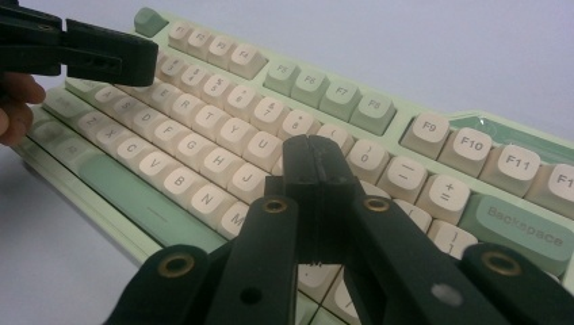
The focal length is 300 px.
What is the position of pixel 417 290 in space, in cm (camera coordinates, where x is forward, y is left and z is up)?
(4.7, -2.1, -2.1)

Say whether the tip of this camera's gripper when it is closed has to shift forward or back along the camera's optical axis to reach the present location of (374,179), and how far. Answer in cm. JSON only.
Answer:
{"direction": "forward", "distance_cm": 2.2}

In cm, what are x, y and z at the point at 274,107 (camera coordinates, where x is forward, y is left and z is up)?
(15.8, 0.7, 2.9)

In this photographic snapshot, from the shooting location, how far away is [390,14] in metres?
0.254

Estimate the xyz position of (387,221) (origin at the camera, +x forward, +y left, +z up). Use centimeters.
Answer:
(6.6, -2.3, -1.3)

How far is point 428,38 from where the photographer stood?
0.232 m

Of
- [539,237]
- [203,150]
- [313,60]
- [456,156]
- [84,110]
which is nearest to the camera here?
[539,237]

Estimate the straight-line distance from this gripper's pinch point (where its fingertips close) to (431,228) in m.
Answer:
0.056

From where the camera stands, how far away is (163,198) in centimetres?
14.3

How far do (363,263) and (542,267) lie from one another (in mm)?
90

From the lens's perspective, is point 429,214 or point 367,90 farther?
point 367,90

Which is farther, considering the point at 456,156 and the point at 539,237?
the point at 456,156

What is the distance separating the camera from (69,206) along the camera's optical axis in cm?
17.5

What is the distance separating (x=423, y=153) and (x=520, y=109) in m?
0.102

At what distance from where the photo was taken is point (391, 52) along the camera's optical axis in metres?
0.228

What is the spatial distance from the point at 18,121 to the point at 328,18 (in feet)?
0.756

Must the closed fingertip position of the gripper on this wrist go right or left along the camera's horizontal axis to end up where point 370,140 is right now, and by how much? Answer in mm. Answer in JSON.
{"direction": "right", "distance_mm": 33}

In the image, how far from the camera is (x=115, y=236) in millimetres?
142

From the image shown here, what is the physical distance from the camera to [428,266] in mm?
53

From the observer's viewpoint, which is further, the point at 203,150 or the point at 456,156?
the point at 203,150

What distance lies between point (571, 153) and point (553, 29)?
15.5 cm

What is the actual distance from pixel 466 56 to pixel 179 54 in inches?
8.20

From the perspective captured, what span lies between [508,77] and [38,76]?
36.5 centimetres

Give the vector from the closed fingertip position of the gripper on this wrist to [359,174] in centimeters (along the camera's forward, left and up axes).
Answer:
(2.4, -2.5, 0.1)

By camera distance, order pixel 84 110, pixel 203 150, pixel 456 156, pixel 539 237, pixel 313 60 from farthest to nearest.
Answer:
1. pixel 313 60
2. pixel 84 110
3. pixel 203 150
4. pixel 456 156
5. pixel 539 237

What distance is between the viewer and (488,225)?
0.379ft

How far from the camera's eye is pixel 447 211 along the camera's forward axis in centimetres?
12.1
